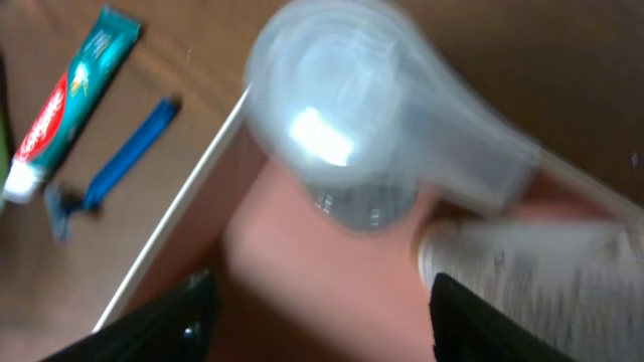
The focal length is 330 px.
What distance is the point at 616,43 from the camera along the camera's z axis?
21.6cm

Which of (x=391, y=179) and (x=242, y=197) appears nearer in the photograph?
(x=391, y=179)

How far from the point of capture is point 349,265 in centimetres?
22.1

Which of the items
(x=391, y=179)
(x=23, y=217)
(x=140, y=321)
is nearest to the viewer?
(x=140, y=321)

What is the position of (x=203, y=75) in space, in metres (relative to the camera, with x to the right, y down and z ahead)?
(-0.083, -0.074, 0.233)

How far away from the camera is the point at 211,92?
23.2 centimetres

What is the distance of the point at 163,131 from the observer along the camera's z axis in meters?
0.23

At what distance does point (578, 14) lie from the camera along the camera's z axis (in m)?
0.22

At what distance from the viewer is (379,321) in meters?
0.22

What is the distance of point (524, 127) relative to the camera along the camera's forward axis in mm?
218

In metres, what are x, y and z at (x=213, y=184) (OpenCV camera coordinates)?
(-0.070, 0.003, 0.217)

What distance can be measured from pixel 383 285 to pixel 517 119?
0.471 ft

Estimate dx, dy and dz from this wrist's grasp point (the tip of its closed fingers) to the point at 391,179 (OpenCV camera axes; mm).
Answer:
(27, -35, 26)

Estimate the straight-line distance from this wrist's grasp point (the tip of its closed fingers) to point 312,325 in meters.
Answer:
0.14

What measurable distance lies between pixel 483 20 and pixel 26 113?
0.34 metres

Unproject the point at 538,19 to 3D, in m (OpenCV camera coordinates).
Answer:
(0.150, -0.109, 0.220)

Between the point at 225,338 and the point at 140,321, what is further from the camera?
the point at 225,338

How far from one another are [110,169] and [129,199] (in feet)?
0.08

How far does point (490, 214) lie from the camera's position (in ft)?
0.71

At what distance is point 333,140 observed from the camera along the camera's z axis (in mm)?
116

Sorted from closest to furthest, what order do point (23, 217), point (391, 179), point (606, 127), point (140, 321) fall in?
point (140, 321), point (391, 179), point (606, 127), point (23, 217)

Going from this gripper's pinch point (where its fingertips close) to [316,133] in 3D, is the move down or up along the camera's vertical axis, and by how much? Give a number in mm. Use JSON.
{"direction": "up", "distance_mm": 52}

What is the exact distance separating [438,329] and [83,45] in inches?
10.89

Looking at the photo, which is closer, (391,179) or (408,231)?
(391,179)

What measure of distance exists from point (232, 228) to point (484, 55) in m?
0.21

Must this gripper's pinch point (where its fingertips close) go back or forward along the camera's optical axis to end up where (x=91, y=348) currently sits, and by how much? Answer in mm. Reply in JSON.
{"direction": "back", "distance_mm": 41}

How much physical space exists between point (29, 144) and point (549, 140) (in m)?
0.35
